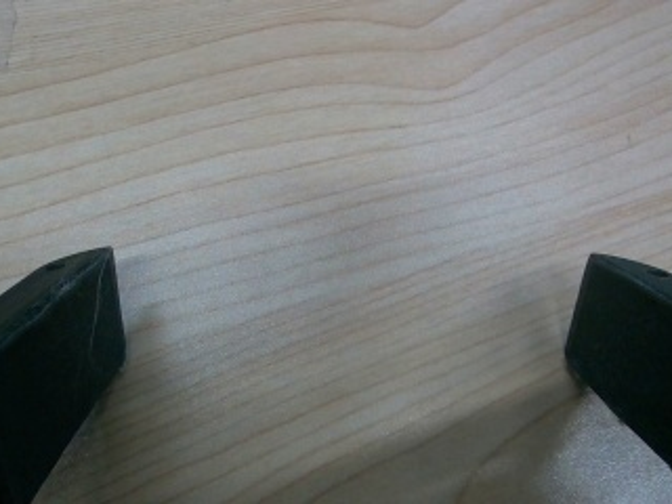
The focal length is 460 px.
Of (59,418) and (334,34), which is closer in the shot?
(59,418)

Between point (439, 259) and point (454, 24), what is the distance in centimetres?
7.9

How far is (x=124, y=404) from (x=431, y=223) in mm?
80

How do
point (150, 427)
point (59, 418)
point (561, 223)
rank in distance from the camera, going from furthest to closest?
point (561, 223) → point (150, 427) → point (59, 418)

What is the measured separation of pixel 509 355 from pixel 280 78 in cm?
9.3

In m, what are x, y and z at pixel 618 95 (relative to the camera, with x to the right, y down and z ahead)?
(0.079, -0.044, 0.134)

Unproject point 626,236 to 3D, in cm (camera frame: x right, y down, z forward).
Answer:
(7.0, -0.4, 11.6)

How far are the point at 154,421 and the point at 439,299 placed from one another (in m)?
0.066

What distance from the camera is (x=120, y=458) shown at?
0.086m

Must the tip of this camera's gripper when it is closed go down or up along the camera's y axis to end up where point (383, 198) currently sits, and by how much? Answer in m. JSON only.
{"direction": "up", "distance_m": 0.020}

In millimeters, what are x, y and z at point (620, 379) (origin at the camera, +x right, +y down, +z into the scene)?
(47, 21, 79)

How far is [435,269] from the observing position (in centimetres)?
10.8

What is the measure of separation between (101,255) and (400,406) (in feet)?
0.213

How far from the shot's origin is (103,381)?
0.076 m

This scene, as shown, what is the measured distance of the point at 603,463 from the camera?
0.094 m

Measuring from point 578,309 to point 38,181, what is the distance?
0.125 m

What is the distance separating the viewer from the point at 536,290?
4.25 inches

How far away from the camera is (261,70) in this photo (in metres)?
0.128

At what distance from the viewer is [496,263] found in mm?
110

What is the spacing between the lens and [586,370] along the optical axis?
0.091 meters

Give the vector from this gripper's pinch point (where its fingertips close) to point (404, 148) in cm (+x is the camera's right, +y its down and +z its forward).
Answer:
(1.6, -3.4, 0.8)

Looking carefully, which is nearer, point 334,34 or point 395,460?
point 395,460

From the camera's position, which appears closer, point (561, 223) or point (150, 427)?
point (150, 427)

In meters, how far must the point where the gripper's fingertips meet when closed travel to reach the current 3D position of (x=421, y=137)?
0.043

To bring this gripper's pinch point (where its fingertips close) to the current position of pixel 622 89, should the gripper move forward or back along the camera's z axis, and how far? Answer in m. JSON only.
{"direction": "forward", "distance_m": 0.022}

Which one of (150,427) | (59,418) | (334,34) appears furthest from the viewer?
(334,34)

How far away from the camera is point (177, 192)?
11.0 centimetres
